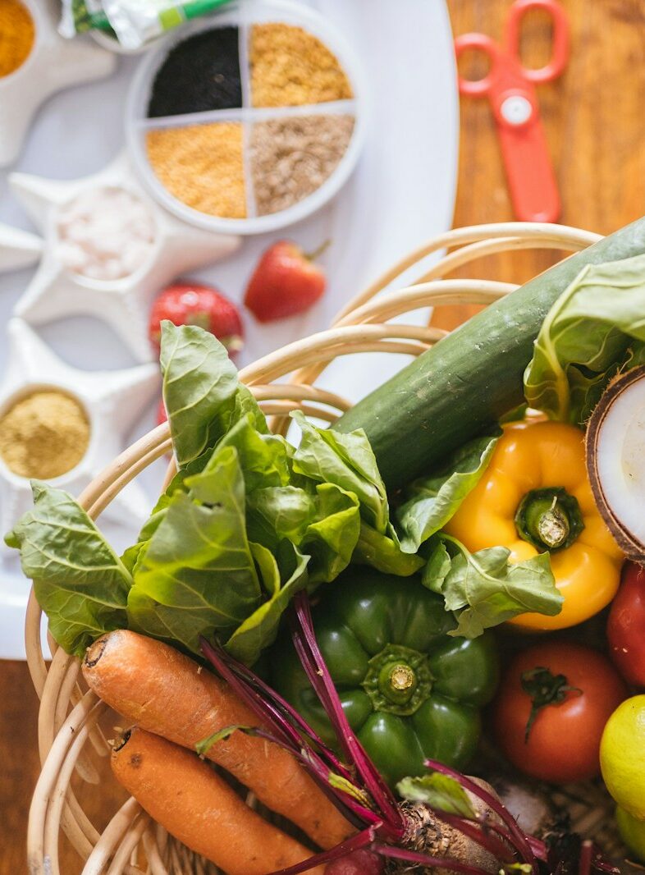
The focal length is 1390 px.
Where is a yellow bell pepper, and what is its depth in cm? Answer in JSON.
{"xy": [543, 518], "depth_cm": 55.6}
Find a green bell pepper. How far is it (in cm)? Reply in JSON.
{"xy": [394, 673], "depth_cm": 55.7}
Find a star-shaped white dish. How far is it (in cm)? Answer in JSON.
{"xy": [110, 293], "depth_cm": 68.6}
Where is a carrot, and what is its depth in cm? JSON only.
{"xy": [204, 714], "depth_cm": 54.6}
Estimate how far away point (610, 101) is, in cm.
69.2
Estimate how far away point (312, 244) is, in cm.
71.1
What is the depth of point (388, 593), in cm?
56.8
